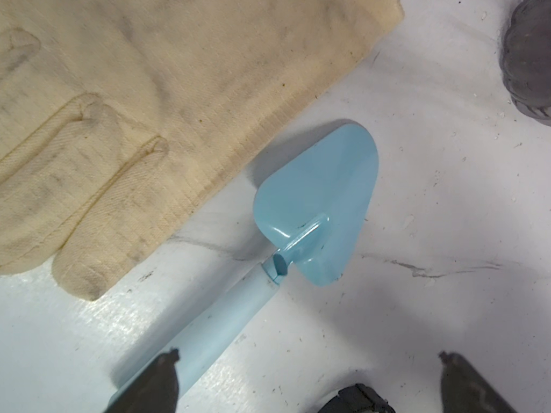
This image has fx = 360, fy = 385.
Query: To put the pale blue trowel at the cream glove, which way in the frame must it move? Answer with up or down.
Result: up
Query: For the gripper to line itself up with the cream glove, does it need to move left or right?
Result: left
Query: The pale blue trowel stays put; if you carried the cream glove there, would you move it right or left across the image?
Result: right
